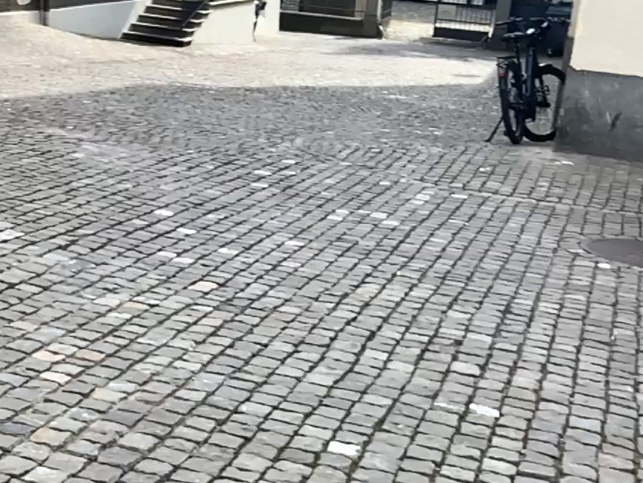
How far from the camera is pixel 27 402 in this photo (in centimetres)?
359

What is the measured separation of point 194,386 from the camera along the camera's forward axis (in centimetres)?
395

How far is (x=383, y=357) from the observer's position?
451 cm

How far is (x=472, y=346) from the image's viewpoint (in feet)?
15.8

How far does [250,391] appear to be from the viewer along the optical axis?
13.0 feet

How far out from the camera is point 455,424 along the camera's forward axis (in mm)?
3920
